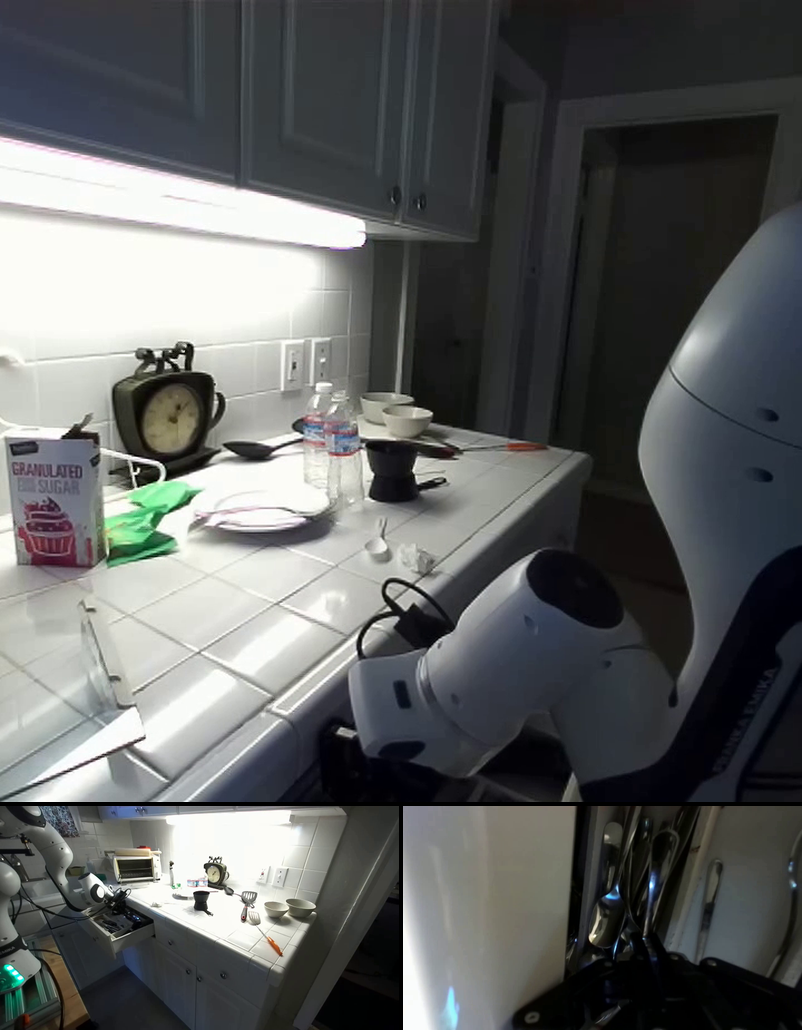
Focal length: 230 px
Pixel <746, 905> has a depth from the camera of 17 cm.
In the real scene, the loose slim utensil at <708, 902> and the divider at <691, 874> are separated by 3 cm, point to point.
From the lens, the divider at <691, 874> is about 17 cm away.
Along the camera's viewing axis, pixel <715, 820> is 16 cm out.
From the viewpoint of this photo, the loose slim utensil at <708, 902> is 18 cm away.
The distance of pixel <711, 858> from pixel <746, 905> is about 4 cm.
Comparing pixel <605, 973> with pixel <710, 865>, the nearer to the camera is pixel <605, 973>.
Looking through the camera, pixel <774, 967> is about 16 cm away.
